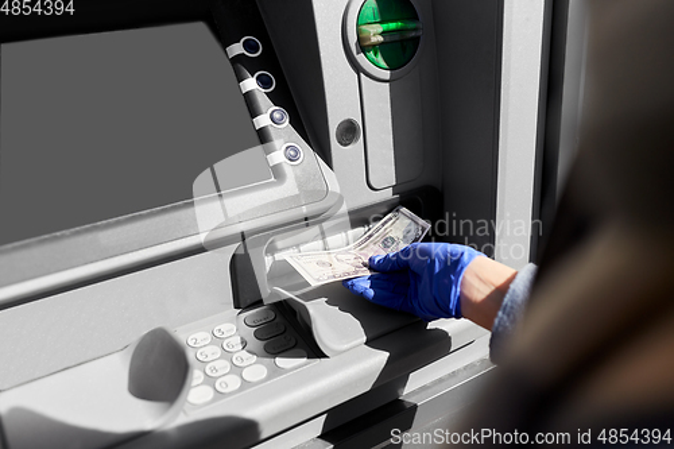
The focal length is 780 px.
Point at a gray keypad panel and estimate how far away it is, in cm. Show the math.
Position in the image: (240, 353)
Edges: (194, 368), (298, 335)
Size in the image = √((298 - 194)² + (368 - 335)²) = 109 px
Physical size ≈ 10.9 cm
Depth = focal length · physical size / size in the image = 780 · 10.9 / 109 = 78.0 cm
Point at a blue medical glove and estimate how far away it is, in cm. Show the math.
Position in the image: (418, 279)
Edges: (347, 287), (483, 255)
Size in the image = √((483 - 347)² + (287 - 255)²) = 140 px
Physical size ≈ 14.6 cm
Depth = focal length · physical size / size in the image = 780 · 14.6 / 140 = 81.3 cm
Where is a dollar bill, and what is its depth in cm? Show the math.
Position in the image: (360, 250)
Edges: (302, 275), (425, 221)
Size in the image = √((425 - 302)² + (275 - 221)²) = 134 px
Physical size ≈ 15.3 cm
Depth = focal length · physical size / size in the image = 780 · 15.3 / 134 = 89.1 cm
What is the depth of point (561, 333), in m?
0.574
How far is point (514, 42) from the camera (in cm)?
83.6
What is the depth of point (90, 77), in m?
0.807
